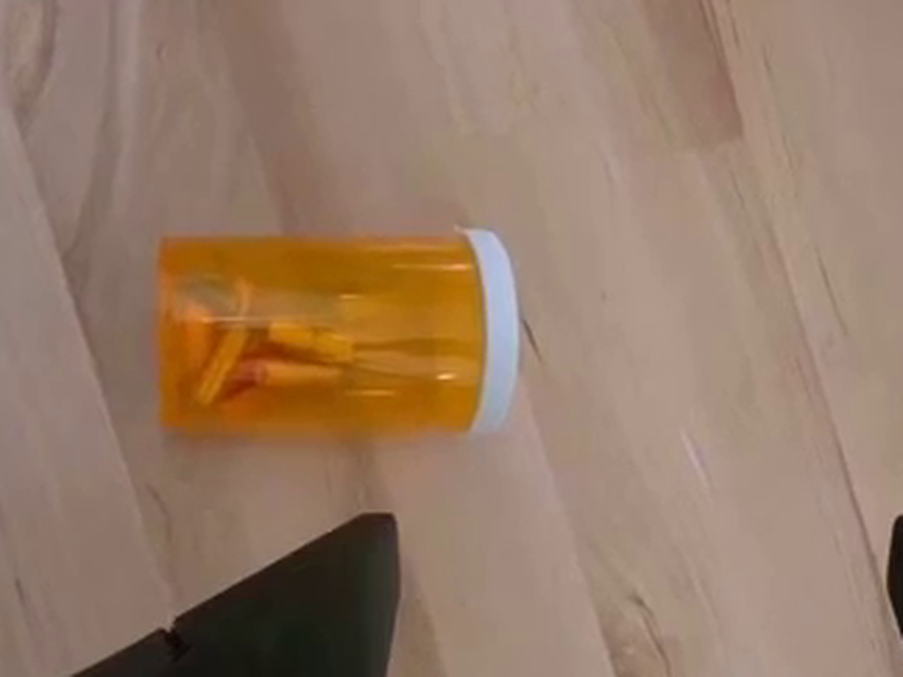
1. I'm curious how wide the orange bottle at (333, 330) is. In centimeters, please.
approximately 4.1 cm
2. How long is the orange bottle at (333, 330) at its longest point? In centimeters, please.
approximately 7.1 cm
